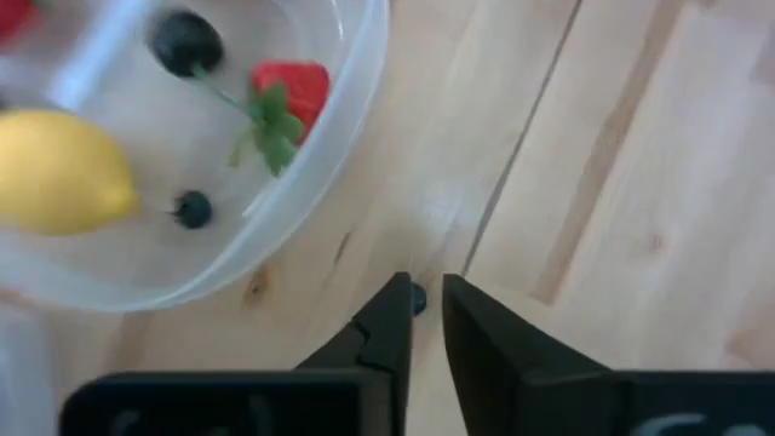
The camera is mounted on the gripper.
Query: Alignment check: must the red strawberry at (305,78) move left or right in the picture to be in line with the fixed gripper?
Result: right
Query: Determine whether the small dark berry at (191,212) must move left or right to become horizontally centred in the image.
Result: right
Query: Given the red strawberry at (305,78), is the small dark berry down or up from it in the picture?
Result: down
